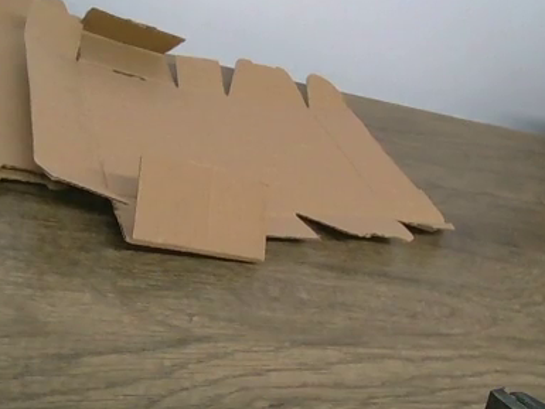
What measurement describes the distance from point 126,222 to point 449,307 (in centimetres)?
22.4

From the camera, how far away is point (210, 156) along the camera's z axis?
43.3cm

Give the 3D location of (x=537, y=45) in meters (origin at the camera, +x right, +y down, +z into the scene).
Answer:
(0.318, -0.191, 0.704)

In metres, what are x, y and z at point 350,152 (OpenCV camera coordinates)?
(0.071, -0.048, 0.523)

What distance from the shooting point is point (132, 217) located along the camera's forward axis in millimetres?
314

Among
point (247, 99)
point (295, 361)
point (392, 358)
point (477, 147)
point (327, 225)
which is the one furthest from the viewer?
point (477, 147)

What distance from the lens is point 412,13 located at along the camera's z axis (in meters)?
0.634

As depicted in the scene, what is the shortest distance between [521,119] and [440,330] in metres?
0.507

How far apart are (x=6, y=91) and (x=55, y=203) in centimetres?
12.0

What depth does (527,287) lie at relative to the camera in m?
0.440

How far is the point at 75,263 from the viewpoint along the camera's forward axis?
29.4 centimetres

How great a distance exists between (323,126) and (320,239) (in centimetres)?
18.0

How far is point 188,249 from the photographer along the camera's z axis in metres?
0.314

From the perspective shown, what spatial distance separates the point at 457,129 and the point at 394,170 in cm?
19.1

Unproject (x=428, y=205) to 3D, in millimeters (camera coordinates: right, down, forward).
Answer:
(131, 2, 485)

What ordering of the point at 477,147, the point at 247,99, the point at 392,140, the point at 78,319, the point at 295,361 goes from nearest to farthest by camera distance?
the point at 78,319 < the point at 295,361 < the point at 247,99 < the point at 392,140 < the point at 477,147

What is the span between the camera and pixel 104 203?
0.344 meters

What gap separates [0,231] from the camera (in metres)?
0.293

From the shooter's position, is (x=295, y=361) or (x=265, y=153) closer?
(x=295, y=361)

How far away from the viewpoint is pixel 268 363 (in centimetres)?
28.8

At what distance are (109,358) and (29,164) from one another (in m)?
0.141

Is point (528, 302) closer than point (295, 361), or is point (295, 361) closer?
point (295, 361)
